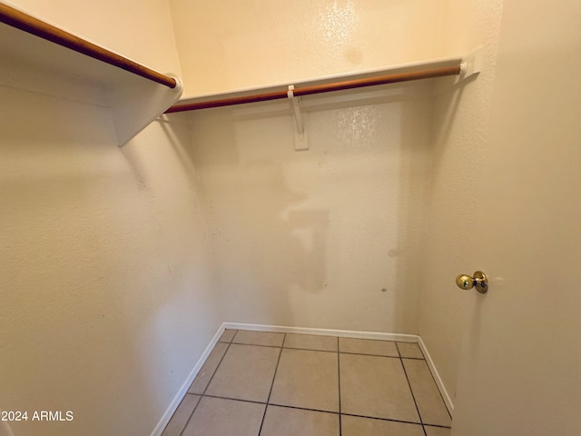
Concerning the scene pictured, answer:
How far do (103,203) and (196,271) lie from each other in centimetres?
74

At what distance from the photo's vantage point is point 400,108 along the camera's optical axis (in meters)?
1.23

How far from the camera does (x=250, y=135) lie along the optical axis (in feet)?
4.63

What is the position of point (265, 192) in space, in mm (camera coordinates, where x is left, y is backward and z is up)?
(163, -1484, 169)

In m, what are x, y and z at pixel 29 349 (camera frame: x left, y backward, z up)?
(0.76, -0.66, -0.38)

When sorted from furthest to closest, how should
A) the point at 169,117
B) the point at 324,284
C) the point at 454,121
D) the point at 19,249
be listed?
1. the point at 324,284
2. the point at 169,117
3. the point at 454,121
4. the point at 19,249

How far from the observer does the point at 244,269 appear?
1.67 meters

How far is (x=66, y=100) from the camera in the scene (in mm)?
768

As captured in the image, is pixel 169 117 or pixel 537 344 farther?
pixel 169 117

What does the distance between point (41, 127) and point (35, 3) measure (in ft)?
1.23

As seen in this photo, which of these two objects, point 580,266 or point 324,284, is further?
point 324,284

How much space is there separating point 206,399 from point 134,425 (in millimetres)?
379

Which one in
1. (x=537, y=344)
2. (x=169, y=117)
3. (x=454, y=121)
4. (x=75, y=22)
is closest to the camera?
(x=537, y=344)

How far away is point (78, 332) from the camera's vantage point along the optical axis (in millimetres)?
791

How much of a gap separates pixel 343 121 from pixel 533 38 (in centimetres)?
86

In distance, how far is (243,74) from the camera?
132cm

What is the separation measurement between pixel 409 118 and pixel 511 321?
41.2 inches

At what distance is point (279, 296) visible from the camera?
1.67 meters

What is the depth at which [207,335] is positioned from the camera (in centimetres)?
161

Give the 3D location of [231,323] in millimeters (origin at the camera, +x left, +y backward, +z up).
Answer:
(477, -1819, -848)

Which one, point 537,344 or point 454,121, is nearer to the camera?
point 537,344

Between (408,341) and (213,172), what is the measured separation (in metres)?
1.77

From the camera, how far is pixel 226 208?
157 cm
